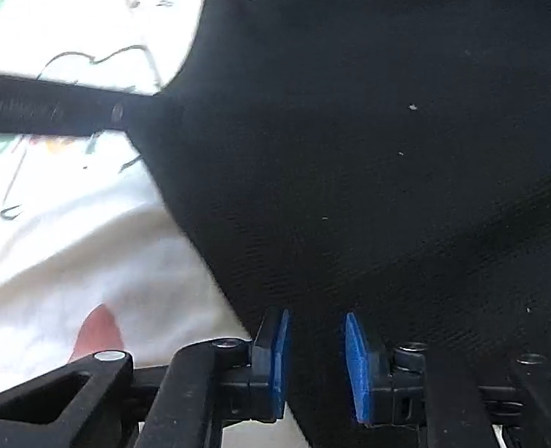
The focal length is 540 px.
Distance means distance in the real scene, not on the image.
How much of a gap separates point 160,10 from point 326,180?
20.4 cm

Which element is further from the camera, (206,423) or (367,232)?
(367,232)

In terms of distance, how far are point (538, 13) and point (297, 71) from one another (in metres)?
0.14

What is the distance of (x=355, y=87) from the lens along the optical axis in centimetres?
26.3

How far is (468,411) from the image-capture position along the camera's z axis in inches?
2.81

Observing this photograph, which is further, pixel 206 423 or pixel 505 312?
pixel 505 312

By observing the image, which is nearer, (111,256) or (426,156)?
(426,156)

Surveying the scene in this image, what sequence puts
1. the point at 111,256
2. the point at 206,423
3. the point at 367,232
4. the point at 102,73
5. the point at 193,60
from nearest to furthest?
the point at 206,423 → the point at 367,232 → the point at 111,256 → the point at 193,60 → the point at 102,73

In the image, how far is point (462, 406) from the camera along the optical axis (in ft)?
0.24

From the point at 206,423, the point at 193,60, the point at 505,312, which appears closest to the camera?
the point at 206,423

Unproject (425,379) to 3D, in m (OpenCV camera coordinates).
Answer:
(0.024, 0.026, 0.083)

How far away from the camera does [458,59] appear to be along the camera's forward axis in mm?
251

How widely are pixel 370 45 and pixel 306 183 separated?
8.7 cm

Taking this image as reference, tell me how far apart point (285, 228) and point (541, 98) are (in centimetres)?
13.6

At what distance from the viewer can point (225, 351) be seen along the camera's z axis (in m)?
0.09

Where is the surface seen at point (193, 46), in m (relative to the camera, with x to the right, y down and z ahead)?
(-0.052, -0.108, 0.317)

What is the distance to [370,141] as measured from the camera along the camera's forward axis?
9.74 inches

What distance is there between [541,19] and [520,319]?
0.16 m

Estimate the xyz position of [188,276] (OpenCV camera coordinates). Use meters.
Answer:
(-0.042, 0.026, 0.260)

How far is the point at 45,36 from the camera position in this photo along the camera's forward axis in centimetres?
38.7

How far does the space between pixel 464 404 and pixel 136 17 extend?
1.196ft

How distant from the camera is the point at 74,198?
29.8 cm

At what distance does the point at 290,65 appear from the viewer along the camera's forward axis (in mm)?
283
